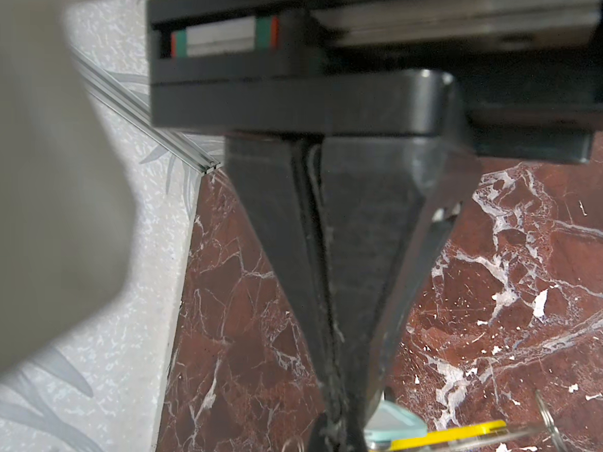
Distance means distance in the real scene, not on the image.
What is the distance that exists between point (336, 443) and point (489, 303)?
33.3 centimetres

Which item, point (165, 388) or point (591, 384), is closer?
point (591, 384)

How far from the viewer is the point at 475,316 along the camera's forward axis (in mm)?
351

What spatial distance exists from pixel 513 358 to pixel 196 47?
14.42 inches

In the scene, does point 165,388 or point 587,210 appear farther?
point 165,388

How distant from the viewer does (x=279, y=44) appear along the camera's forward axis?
2.57 inches

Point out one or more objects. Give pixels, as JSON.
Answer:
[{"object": "keys", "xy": [400, 421]}, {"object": "small ring", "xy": [551, 423]}]

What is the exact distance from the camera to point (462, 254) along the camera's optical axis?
1.266 ft

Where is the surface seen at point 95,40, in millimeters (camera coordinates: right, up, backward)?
(-342, 291, -631)

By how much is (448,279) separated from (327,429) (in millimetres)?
343

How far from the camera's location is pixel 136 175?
715 millimetres

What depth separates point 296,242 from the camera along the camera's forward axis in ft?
0.247

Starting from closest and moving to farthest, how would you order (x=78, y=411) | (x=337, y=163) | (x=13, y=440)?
(x=337, y=163), (x=13, y=440), (x=78, y=411)

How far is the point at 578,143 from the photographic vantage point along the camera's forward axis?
7.5 centimetres

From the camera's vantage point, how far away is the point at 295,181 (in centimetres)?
6.9

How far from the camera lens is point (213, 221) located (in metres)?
0.702

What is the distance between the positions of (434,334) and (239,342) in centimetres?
29.4

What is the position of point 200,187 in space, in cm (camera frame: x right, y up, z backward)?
(-21.4, 7.8, -78.3)
